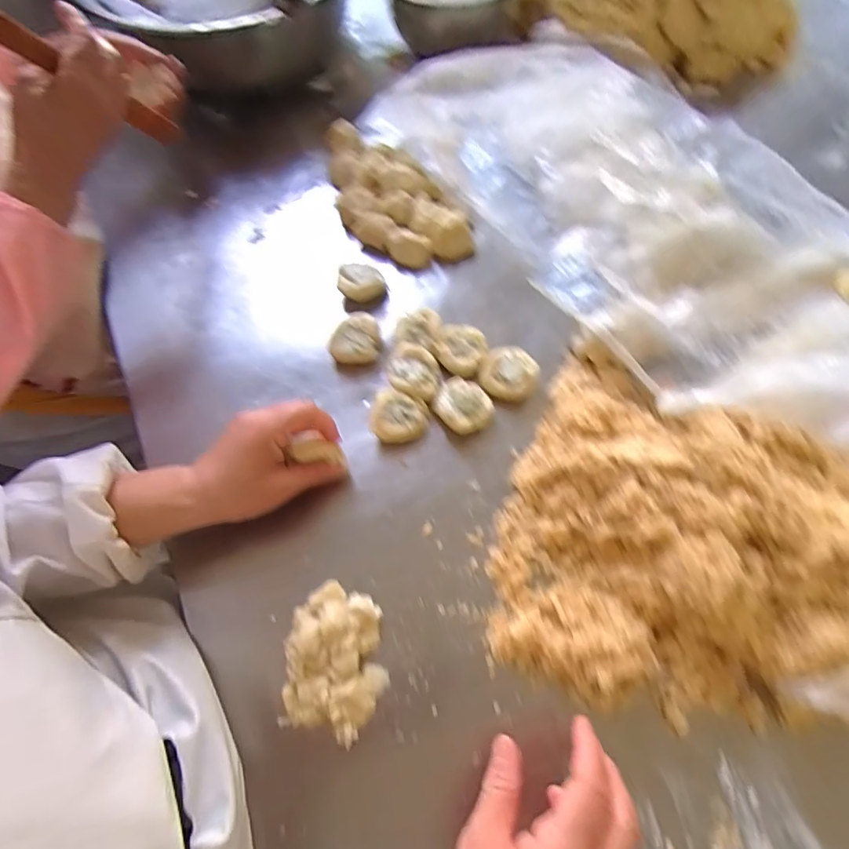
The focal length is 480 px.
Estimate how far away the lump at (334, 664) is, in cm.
36.1
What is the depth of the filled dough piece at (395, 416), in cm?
44.8
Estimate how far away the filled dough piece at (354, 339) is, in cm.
48.8
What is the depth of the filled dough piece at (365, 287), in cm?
51.7
